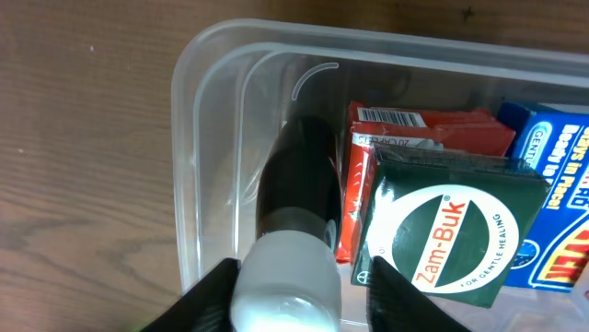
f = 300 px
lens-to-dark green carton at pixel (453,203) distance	0.11 m
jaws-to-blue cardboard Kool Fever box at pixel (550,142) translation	Right: 0.11 m, up: 0.03 m and forward: 0.05 m
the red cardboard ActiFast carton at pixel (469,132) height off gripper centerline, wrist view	Up: 0.03 m
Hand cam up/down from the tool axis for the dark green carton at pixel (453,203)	Up
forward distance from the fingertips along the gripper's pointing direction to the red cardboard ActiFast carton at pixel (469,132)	0.05 m
